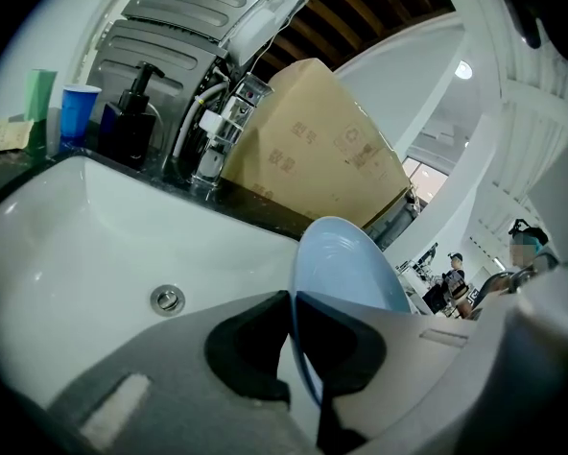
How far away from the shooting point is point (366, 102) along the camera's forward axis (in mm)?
746

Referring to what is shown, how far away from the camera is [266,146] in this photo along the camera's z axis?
269mm

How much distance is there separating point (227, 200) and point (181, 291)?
183 mm

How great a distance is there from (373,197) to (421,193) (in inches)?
191.78

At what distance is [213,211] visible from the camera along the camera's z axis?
21.9 centimetres

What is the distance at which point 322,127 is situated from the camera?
0.834 ft

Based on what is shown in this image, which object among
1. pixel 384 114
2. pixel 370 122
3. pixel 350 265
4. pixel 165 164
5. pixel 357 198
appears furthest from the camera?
pixel 384 114

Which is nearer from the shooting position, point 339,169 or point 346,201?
point 339,169

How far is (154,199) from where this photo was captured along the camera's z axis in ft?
0.58

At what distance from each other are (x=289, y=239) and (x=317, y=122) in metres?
0.25

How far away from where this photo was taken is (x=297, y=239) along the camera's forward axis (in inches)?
11.59

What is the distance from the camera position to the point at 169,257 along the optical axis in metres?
0.22

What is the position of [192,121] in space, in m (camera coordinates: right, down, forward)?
(-0.322, -0.364, 0.382)

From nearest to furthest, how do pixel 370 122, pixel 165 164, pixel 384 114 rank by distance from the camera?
pixel 165 164
pixel 370 122
pixel 384 114

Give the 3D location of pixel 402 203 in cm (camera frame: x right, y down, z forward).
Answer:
(98.2, -19.3, 98.7)

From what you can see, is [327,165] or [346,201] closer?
[327,165]

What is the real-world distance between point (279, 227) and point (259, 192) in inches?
4.80

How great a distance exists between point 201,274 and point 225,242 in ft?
0.25

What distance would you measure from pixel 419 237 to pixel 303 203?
122.0 cm

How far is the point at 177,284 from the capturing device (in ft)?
0.71

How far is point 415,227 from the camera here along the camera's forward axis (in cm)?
101.8

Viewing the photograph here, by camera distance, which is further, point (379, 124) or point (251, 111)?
point (379, 124)

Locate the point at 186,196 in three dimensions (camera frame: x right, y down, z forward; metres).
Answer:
(-0.148, -0.046, 0.193)
